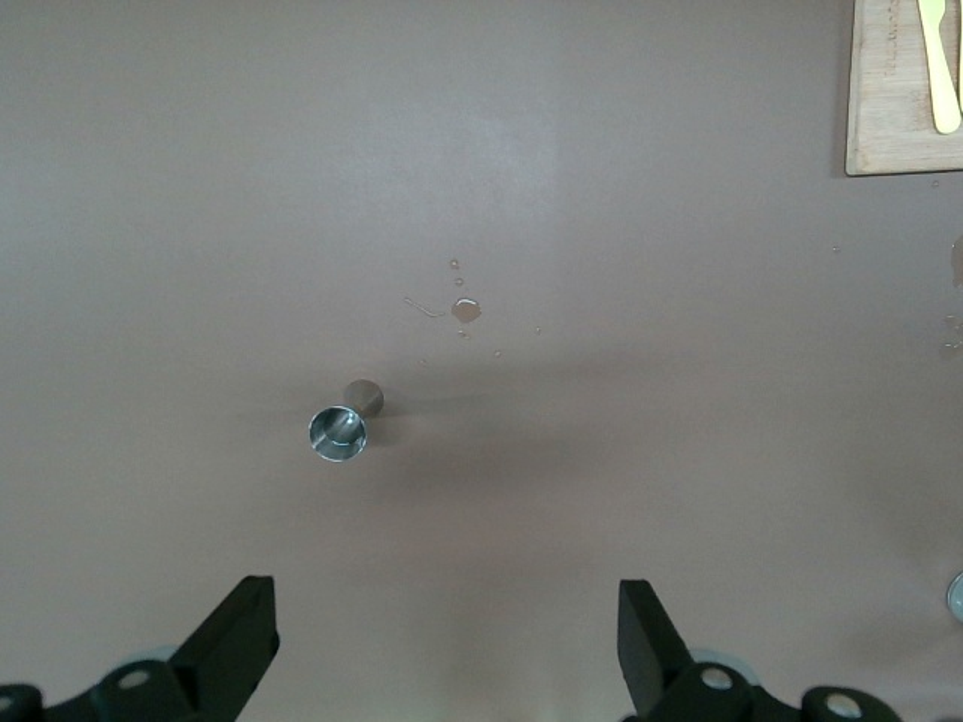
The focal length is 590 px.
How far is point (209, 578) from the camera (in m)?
0.630
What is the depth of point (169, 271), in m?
0.558
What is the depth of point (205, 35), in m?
0.514
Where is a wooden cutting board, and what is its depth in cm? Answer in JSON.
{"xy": [894, 139], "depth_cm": 54.0}
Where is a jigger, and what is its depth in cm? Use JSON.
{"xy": [336, 432], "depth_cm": 50.1}
